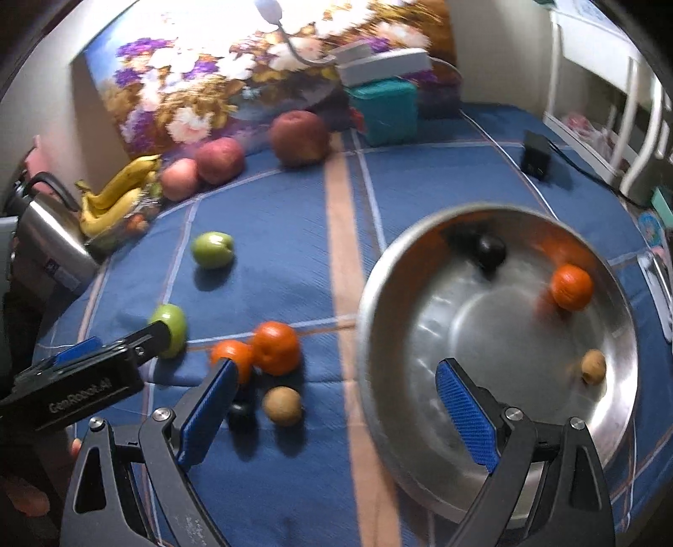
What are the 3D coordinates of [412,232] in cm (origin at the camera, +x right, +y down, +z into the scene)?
(5.5, -4.0, 17.4)

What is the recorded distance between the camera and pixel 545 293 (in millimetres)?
159

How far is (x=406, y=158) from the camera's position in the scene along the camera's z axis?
0.270m

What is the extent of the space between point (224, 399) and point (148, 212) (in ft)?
1.242

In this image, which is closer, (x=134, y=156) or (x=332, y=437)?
(x=332, y=437)

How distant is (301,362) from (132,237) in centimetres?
37.2

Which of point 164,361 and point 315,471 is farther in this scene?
point 164,361

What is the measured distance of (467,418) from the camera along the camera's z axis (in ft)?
0.250

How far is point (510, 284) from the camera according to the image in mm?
171

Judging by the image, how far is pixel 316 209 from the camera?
0.250m

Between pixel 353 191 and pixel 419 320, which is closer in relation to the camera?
pixel 419 320

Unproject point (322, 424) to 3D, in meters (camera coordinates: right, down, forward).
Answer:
(-0.008, 0.088, 0.152)

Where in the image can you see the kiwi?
[282, 405]

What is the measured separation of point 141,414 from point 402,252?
0.276 meters

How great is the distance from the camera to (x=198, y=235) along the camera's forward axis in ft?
0.918

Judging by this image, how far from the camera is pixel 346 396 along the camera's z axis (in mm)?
159

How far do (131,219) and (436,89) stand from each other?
51.4cm

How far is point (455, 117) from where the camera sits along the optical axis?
0.313 metres
